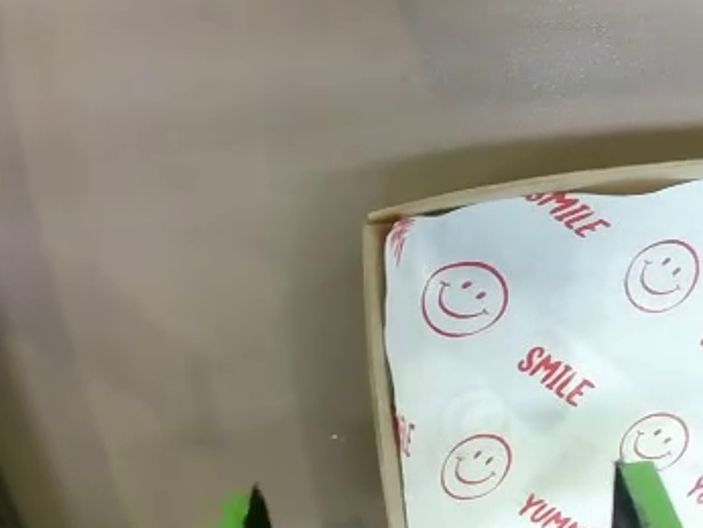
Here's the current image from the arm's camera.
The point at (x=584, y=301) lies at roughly 16 cm from the camera.
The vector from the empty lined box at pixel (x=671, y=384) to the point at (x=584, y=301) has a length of 3 cm.
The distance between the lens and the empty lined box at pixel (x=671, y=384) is 16 cm.
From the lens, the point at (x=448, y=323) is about 16 cm away.
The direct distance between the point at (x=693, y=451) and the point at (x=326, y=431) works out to 9 cm.
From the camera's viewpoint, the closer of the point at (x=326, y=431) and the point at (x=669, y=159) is the point at (x=669, y=159).
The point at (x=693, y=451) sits 17 cm from the camera.
